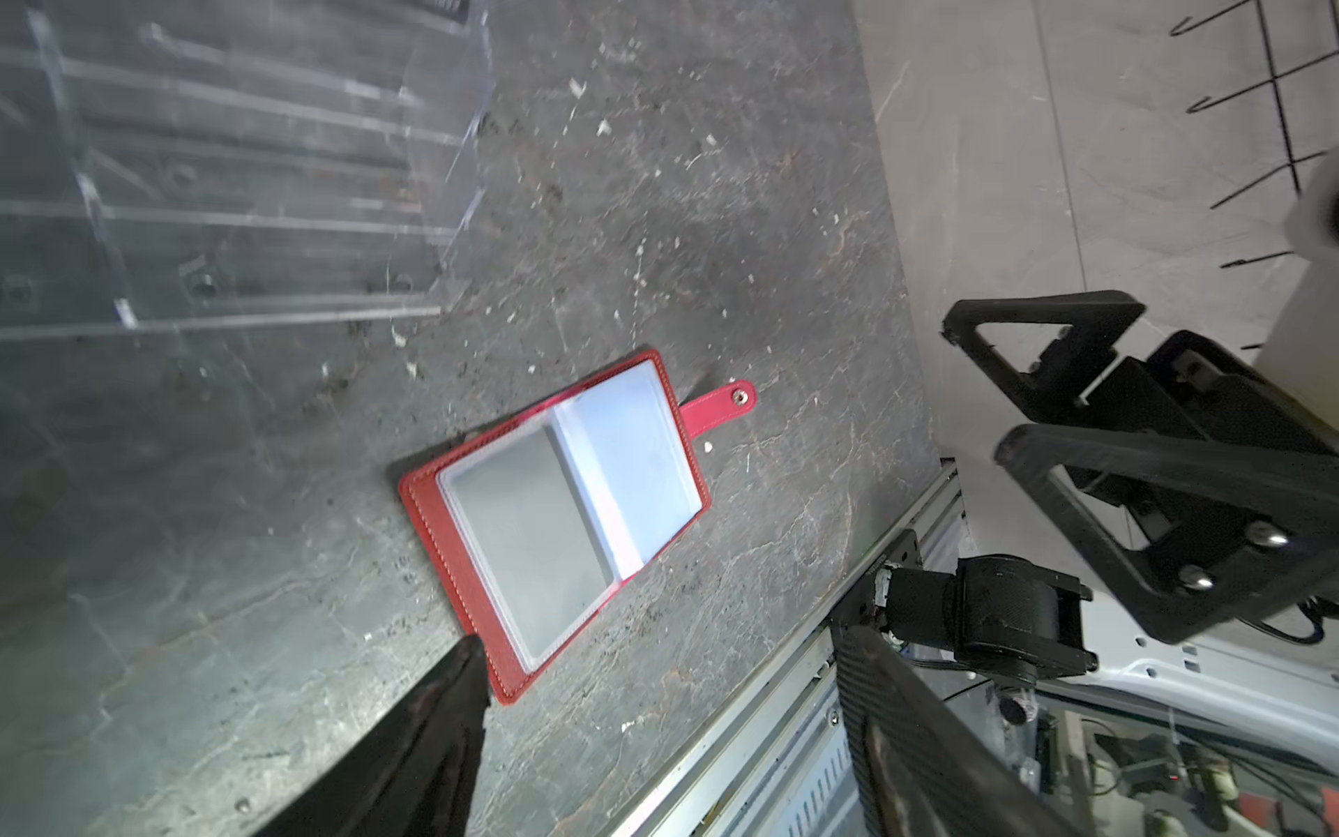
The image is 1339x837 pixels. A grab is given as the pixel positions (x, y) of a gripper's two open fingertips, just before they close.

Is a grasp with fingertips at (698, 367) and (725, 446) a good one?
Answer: Yes

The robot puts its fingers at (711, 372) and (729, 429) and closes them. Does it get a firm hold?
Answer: Yes

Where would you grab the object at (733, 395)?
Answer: [[701, 377], [723, 437]]

